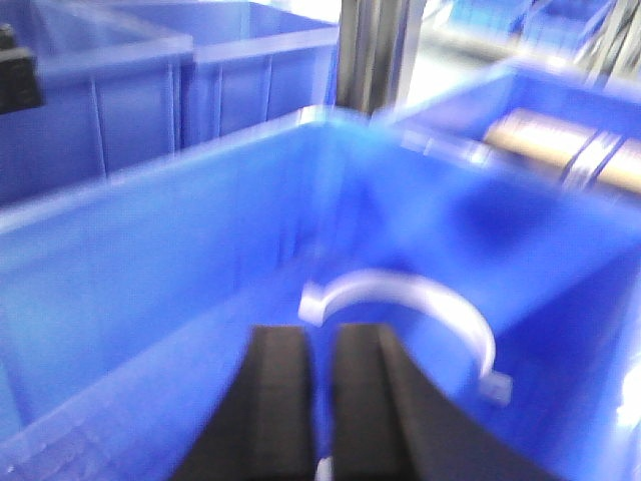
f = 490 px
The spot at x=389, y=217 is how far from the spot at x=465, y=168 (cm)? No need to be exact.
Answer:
That's roughly 9 centimetres.
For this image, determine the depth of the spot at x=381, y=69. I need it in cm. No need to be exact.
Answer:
Estimated at 78 centimetres.
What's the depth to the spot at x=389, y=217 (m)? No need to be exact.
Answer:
Maybe 0.50 metres.
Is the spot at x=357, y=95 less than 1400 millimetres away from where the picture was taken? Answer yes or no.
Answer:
Yes
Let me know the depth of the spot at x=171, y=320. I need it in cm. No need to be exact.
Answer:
Somewhere near 42 centimetres.
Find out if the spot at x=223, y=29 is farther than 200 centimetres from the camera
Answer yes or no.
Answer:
No
